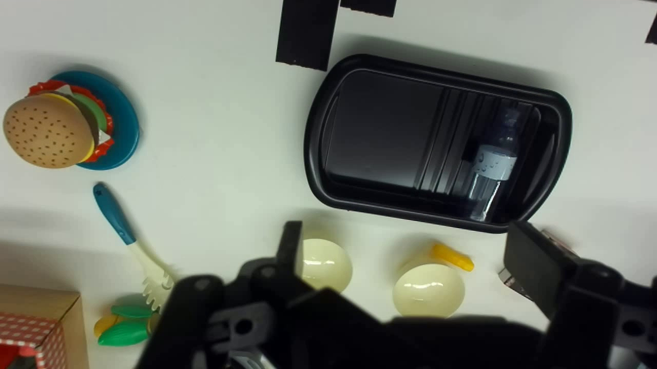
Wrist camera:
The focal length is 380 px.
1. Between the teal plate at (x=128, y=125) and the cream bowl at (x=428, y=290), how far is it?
36.5 centimeters
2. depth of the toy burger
31.4 centimeters
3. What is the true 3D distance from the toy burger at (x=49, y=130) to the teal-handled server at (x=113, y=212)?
11.8 centimeters
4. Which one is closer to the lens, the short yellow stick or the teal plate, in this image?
the teal plate
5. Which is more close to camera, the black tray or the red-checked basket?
the black tray
